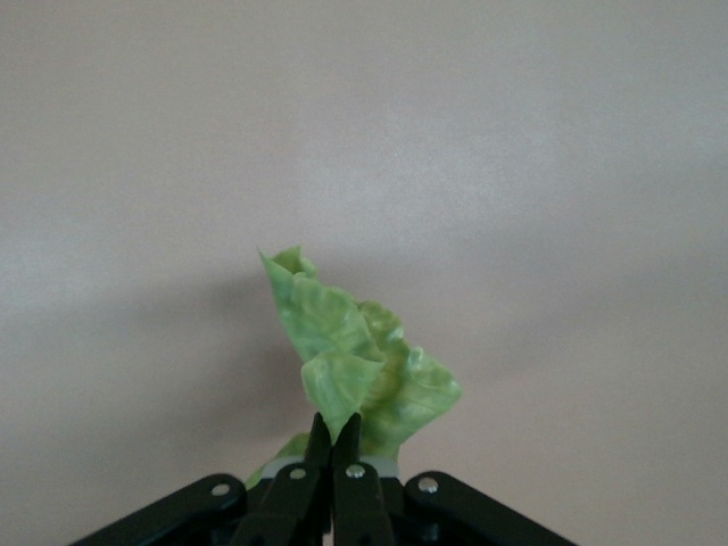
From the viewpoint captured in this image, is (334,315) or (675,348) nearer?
(334,315)

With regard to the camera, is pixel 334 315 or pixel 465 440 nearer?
pixel 334 315

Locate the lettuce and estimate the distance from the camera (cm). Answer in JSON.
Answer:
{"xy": [353, 364], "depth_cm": 14.2}

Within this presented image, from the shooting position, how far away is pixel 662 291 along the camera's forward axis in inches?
13.32

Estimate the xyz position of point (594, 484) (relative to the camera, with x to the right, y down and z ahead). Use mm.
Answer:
(179, 165, 343)

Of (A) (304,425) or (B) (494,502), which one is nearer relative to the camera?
(B) (494,502)

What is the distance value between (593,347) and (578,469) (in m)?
0.10

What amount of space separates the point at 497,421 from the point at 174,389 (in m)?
0.24

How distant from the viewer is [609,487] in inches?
13.56

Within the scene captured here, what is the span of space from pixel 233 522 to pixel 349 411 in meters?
0.05

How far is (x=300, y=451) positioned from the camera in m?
0.15

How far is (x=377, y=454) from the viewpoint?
0.15m

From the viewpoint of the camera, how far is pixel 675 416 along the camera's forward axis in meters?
0.34

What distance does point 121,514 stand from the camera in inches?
12.25

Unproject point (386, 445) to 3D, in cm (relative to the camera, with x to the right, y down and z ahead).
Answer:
(0.7, 5.9, 15.2)

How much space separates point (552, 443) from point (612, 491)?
6.7 cm

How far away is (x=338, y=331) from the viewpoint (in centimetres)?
15.1

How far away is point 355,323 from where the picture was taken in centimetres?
15.2
